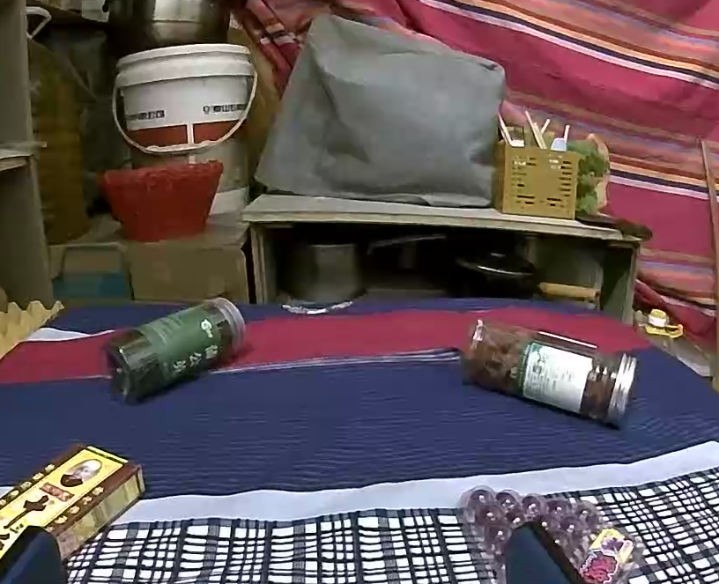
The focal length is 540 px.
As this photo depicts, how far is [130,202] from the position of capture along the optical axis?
86.5 centimetres

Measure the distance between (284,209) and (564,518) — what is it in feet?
2.54

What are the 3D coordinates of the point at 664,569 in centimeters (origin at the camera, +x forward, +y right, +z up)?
(24.8, 18.3, -14.7)

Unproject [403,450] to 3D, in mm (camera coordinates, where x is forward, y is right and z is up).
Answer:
(366, 32, -108)

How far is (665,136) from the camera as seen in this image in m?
1.31

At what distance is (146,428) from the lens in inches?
15.01

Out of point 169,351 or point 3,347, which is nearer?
point 169,351

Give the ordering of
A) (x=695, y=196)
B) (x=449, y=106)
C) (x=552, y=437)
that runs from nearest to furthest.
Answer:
(x=552, y=437) → (x=449, y=106) → (x=695, y=196)

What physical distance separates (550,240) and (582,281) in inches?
4.39

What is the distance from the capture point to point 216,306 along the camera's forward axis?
0.49 meters

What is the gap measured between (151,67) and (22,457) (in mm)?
884

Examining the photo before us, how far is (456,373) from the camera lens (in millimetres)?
482

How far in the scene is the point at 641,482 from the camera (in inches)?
13.07

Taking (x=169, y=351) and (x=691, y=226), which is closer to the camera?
(x=169, y=351)

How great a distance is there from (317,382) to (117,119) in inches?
34.98

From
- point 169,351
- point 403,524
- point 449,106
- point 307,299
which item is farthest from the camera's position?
point 307,299

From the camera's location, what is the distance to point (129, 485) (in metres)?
0.30

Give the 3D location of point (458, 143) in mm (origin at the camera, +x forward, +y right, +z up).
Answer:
(979, 187, 278)

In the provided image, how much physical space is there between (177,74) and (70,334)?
66.7cm

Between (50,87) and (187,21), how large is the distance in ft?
1.01

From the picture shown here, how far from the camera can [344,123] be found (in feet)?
3.33

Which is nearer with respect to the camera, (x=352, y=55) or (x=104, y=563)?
(x=104, y=563)

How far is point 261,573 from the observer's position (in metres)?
0.25
